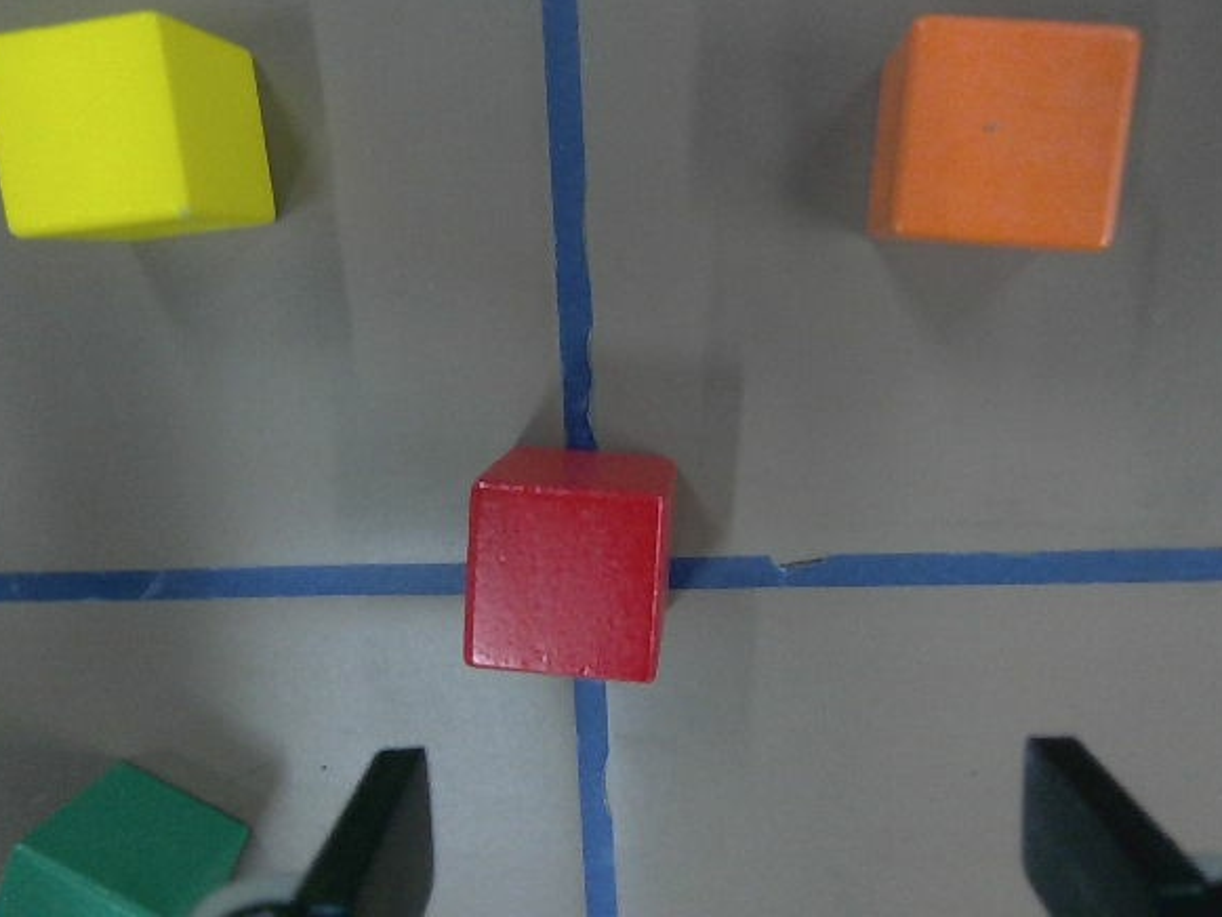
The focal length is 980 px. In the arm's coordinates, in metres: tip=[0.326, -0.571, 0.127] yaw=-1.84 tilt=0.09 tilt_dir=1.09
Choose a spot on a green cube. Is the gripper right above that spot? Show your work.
Green cube: pixel (131, 848)
Spot straight below the gripper: (731, 572)
Offset right in the image ≈ -0.178 m
Offset up in the image ≈ -0.079 m
Image right, in the arm's axes = (cos(yaw), sin(yaw)) = (cos(-1.84), sin(-1.84)) = (-0.266, -0.964)
Image up, in the arm's axes = (-sin(yaw), cos(yaw)) = (0.964, -0.266)
Move = offset right * image right + offset up * image up = -0.178 * (-0.266, -0.964) + (-0.079) * (0.964, -0.266) = (-0.029, 0.193) m
Target = tip + move = (0.326, -0.571) + (-0.029, 0.193) = (0.297, -0.378) m
Length of the move = sqrt((-0.029)^2 + 0.193^2) = 0.195 m
Lined up (within 0.02 m)? 0.195 >= 0.02, so no
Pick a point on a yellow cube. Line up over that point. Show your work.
Yellow cube: pixel (127, 133)
Spot straight below the gripper: (731, 572)
Offset right in the image ≈ -0.144 m
Offset up in the image ≈ 0.122 m
Image right, in the arm's axes = (cos(yaw), sin(yaw)) = (cos(-1.84), sin(-1.84)) = (-0.266, -0.964)
Image up, in the arm's axes = (-sin(yaw), cos(yaw)) = (0.964, -0.266)
Move = offset right * image right + offset up * image up = -0.144 * (-0.266, -0.964) + 0.122 * (0.964, -0.266) = (0.156, 0.106) m
Target = tip + move = (0.326, -0.571) + (0.156, 0.106) = (0.482, -0.465) m
Length of the move = sqrt(0.156^2 + 0.106^2) = 0.189 m
Lined up before the move (within 0.02 m)? 0.189 >= 0.02, so no
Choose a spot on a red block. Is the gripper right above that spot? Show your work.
Red block: pixel (571, 526)
Spot straight below the gripper: (731, 572)
Offset right in the image ≈ -0.038 m
Offset up in the image ≈ 0.025 m
Image right, in the arm's axes = (cos(yaw), sin(yaw)) = (cos(-1.84), sin(-1.84)) = (-0.266, -0.964)
Image up, in the arm's axes = (-sin(yaw), cos(yaw)) = (0.964, -0.266)
Move = offset right * image right + offset up * image up = -0.038 * (-0.266, -0.964) + 0.025 * (0.964, -0.266) = (0.034, 0.030) m
Target = tip + move = (0.326, -0.571) + (0.034, 0.030) = (0.360, -0.541) m
Length of the move = sqrt(0.034^2 + 0.030^2) = 0.045 m
Lined up (within 0.02 m)? 0.045 >= 0.02, so no
